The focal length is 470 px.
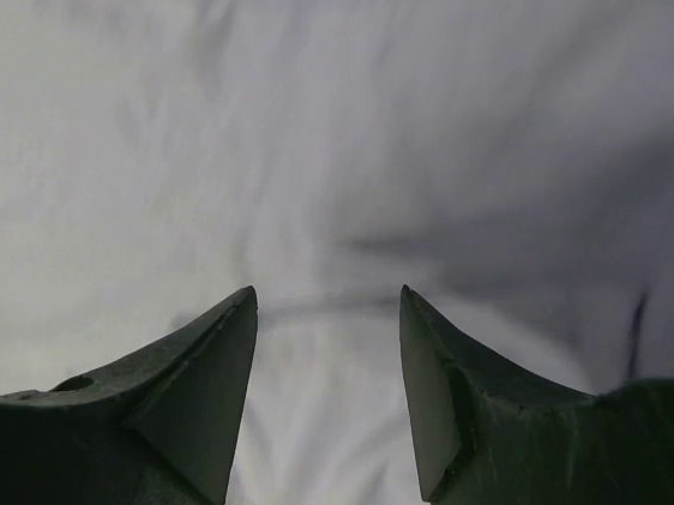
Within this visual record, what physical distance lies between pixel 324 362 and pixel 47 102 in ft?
0.52

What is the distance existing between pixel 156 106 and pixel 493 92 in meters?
0.12

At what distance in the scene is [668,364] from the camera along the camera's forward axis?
138 mm

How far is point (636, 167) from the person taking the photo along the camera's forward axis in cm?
12.3

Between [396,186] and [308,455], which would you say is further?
[308,455]

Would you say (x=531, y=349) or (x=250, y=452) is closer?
(x=531, y=349)

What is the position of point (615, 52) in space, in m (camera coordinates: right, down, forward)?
(0.071, -0.051, 0.116)

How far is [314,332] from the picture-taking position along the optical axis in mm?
186

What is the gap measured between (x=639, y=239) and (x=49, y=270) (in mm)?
254

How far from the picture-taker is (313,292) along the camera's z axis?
0.588ft

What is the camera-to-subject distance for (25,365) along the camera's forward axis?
0.28m

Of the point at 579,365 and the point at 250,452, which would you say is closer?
the point at 579,365

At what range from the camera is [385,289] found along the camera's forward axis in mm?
167

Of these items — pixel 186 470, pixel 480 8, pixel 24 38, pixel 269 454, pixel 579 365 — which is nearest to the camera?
pixel 186 470

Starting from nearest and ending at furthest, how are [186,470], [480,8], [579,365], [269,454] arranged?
[186,470]
[480,8]
[579,365]
[269,454]

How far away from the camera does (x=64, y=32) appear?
18.0 centimetres

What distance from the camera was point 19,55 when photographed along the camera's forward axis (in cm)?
19.4

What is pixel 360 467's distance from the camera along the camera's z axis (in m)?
0.20

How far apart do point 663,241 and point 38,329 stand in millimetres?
290

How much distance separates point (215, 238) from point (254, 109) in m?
0.06

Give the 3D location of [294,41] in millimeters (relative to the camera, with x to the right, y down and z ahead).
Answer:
(-13, -67, 147)

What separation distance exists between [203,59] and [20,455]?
0.14 metres

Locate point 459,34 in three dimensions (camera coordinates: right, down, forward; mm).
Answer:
(34, -60, 128)
